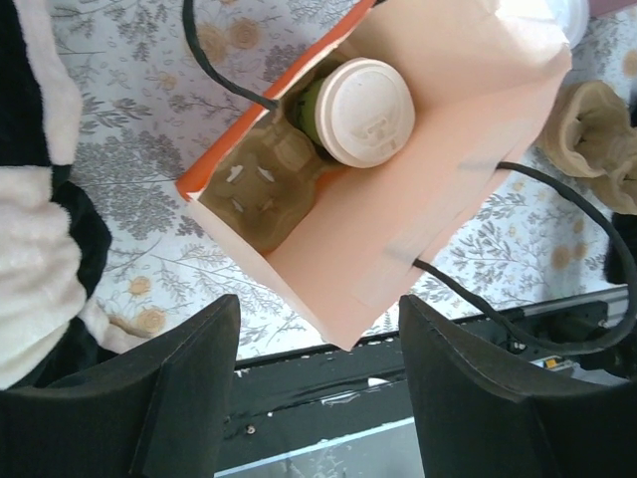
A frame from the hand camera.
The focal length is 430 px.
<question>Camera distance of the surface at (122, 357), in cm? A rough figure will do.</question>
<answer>Roughly 9 centimeters.</answer>
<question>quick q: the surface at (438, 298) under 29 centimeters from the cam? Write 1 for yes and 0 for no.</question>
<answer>0</answer>
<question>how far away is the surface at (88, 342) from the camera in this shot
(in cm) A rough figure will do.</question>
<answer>36 centimeters, roughly.</answer>
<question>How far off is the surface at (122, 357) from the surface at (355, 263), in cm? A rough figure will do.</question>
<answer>Straight line: 21 centimeters.</answer>
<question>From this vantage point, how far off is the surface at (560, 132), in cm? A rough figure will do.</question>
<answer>It's about 51 centimeters away.</answer>
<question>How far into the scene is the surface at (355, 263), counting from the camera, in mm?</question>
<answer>Looks like 287 millimeters.</answer>
